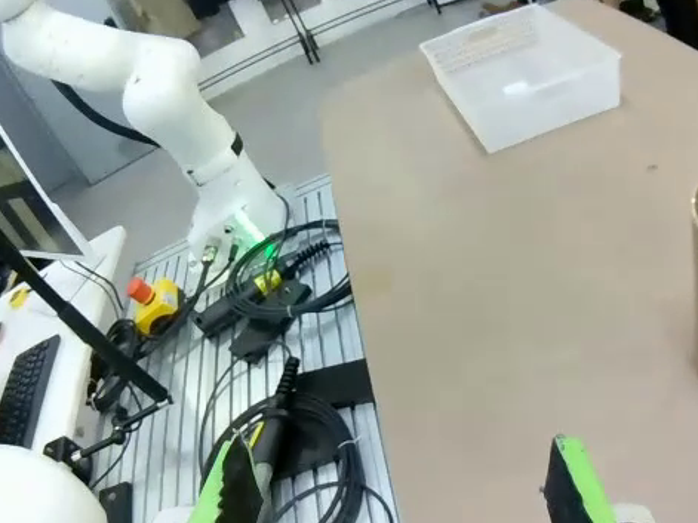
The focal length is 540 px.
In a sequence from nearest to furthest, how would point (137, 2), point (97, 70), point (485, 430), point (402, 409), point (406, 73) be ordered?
1. point (485, 430)
2. point (402, 409)
3. point (97, 70)
4. point (406, 73)
5. point (137, 2)

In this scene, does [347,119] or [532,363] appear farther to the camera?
[347,119]

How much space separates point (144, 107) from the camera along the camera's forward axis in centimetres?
72.3

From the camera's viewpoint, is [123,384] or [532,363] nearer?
[532,363]

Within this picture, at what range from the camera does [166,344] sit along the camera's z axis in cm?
89.9

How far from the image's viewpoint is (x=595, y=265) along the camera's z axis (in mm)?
460

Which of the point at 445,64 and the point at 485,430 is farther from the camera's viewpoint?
the point at 445,64

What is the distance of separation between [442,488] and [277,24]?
4167 millimetres

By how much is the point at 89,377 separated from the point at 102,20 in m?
3.336

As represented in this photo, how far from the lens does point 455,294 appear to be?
51.0 centimetres

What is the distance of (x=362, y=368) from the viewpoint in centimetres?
66.7

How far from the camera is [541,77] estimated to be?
0.740 m

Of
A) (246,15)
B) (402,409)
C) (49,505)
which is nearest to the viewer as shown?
(49,505)

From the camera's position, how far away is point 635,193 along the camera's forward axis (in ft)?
1.645

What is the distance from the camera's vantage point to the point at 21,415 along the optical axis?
0.804m

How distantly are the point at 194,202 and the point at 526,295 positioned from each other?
109.62 inches

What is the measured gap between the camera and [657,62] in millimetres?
655

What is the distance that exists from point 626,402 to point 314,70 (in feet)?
12.070

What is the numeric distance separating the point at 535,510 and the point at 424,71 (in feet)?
2.530

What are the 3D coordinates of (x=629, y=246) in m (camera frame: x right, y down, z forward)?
(0.263, -0.016, 0.458)

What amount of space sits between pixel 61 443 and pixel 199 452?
0.247 m

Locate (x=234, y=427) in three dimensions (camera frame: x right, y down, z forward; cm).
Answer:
(-15.4, 21.8, 67.9)

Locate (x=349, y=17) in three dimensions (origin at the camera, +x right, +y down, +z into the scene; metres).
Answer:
(-0.028, -1.944, 3.976)
